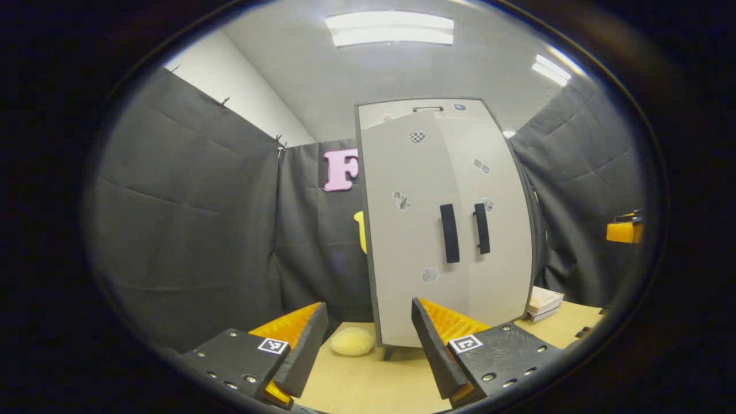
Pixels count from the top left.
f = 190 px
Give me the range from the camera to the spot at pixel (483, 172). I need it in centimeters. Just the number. 48.1
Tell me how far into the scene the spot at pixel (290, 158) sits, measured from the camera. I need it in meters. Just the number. 1.269
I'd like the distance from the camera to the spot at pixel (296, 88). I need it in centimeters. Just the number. 192.7
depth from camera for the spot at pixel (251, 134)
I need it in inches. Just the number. 38.9
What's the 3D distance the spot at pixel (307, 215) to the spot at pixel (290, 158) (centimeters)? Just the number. 55.7
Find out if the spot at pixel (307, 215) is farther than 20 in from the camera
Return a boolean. true
